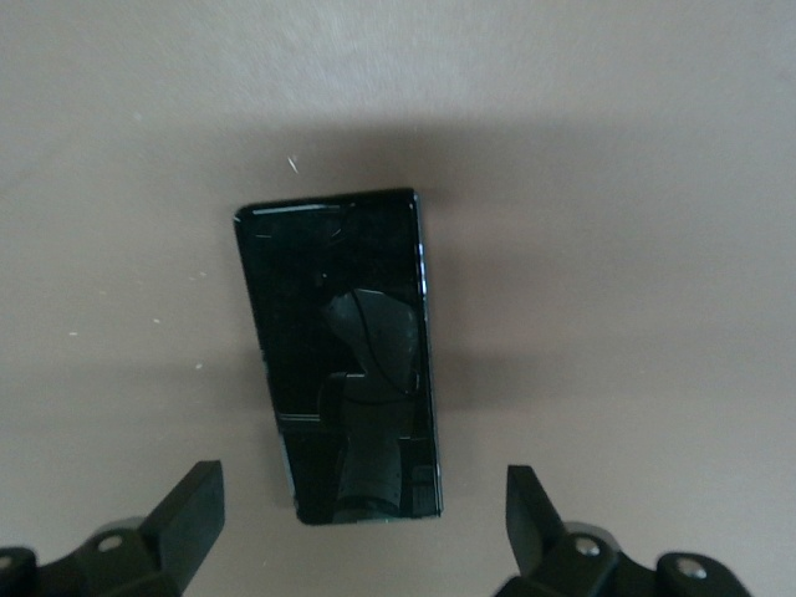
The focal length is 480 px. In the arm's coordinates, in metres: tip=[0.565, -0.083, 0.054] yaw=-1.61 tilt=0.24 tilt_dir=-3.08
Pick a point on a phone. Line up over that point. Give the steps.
Phone: at (338, 355)
Going straight down, the gripper lands at: (372, 405)
Offset right in the picture ~ -0.013 m
Offset up in the picture ~ 0.024 m
Picture right, in the arm's axes = (cos(yaw), sin(yaw)) = (cos(-1.61), sin(-1.61)) = (-0.039, -0.999)
Picture up, in the arm's axes = (-sin(yaw), cos(yaw)) = (0.999, -0.039)
Move = offset right * picture right + offset up * picture up = -0.013 * (-0.039, -0.999) + 0.024 * (0.999, -0.039) = (0.024, 0.012) m
Target = tip + move = (0.565, -0.083) + (0.024, 0.012) = (0.589, -0.071) m
Length of the move = sqrt(0.024**2 + 0.012**2) = 0.027 m
Lined up before the move (within 0.02 m)? 0.027 >= 0.02, so no
